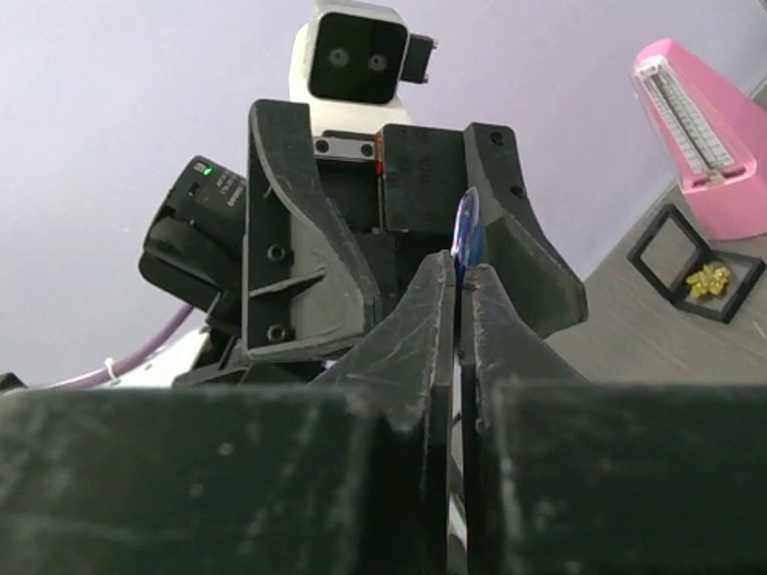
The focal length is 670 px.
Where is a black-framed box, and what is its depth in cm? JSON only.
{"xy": [673, 253], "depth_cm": 71.4}
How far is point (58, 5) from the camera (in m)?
0.630
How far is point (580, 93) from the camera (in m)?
0.828
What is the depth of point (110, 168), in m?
0.673
